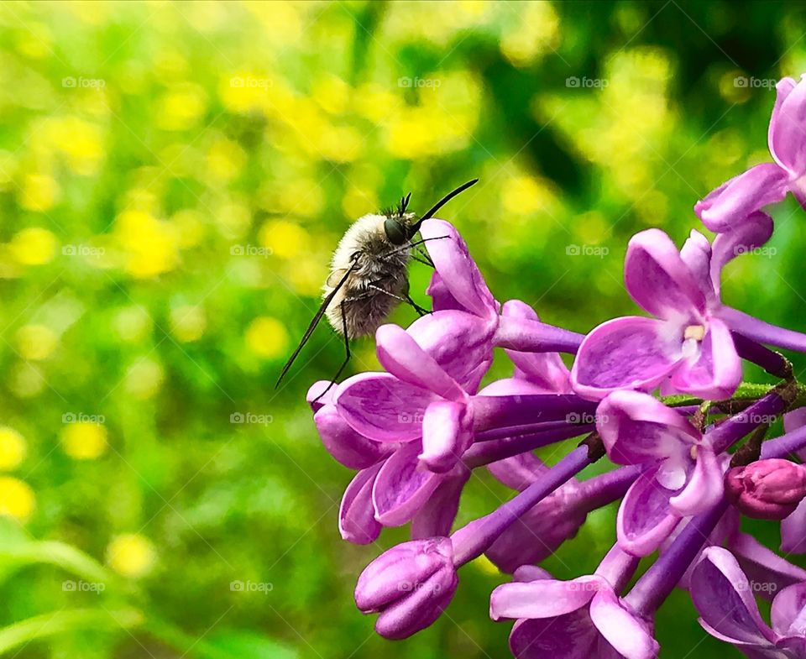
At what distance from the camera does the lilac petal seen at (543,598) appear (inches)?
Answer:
around 3.3 inches
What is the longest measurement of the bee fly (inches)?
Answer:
around 0.9 inches
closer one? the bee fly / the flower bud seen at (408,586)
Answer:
the flower bud
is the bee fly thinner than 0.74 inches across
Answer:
yep
